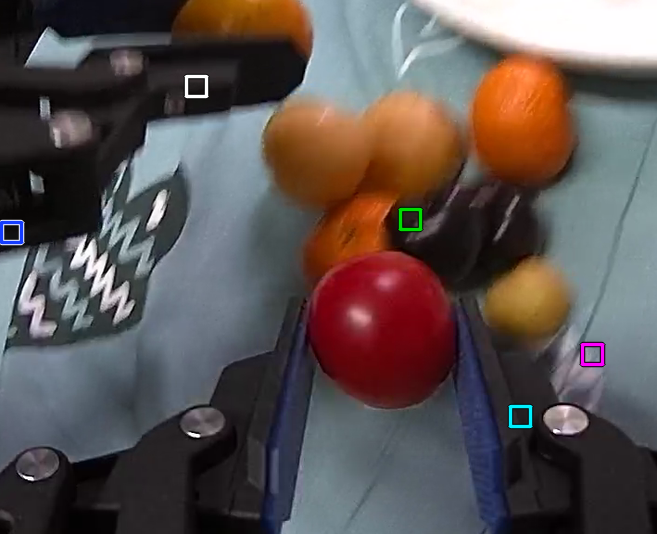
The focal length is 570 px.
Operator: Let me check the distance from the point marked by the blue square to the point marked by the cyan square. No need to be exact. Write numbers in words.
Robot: Eighty-one millimetres
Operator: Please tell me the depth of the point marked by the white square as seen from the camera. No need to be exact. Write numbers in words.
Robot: One hundred nine millimetres
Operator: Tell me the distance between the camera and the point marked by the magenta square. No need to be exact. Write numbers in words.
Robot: One hundred seventy-three millimetres
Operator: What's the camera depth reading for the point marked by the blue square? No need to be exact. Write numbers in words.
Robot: Seventy-seven millimetres
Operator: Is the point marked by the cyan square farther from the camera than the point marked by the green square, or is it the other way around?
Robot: The point marked by the green square
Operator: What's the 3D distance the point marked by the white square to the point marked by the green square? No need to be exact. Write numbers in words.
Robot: Eighty-three millimetres
